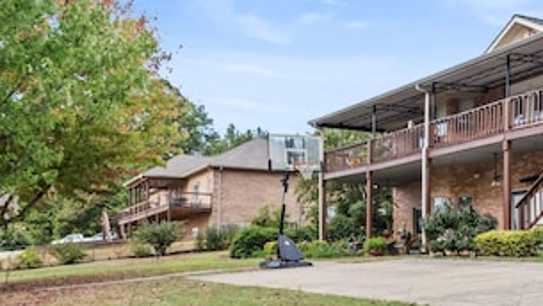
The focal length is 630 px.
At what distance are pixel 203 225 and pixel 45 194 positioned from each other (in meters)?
25.5

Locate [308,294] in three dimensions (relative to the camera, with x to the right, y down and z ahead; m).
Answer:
(0.59, 2.24, 9.73)

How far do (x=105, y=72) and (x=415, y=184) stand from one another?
16620 millimetres

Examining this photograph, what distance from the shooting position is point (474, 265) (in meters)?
12.9

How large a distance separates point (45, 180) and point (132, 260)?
16.9 meters

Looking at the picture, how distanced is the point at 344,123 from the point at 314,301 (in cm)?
1883

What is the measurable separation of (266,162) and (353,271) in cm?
2561

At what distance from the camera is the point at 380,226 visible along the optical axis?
26366 millimetres

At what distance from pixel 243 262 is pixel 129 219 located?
30.4 m

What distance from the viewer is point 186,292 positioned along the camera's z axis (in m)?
10.9

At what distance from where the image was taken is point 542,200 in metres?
14.9

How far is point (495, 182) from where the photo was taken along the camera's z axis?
1980 cm

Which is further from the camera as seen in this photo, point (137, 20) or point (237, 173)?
point (237, 173)

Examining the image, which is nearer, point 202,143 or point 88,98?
point 88,98

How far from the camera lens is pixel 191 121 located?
257 ft

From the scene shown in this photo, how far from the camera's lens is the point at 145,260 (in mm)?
28253

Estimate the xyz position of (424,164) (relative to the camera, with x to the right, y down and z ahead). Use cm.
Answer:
(487, 39, 1977)

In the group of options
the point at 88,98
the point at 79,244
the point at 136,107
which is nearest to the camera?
the point at 88,98

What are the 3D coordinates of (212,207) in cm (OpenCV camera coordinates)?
(-362, 342, 3890)

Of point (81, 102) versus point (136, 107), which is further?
point (136, 107)

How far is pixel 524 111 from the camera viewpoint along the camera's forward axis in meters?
17.0

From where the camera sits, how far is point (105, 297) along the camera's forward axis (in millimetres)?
10758

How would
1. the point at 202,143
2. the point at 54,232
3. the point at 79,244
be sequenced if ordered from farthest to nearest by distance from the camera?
the point at 202,143
the point at 54,232
the point at 79,244
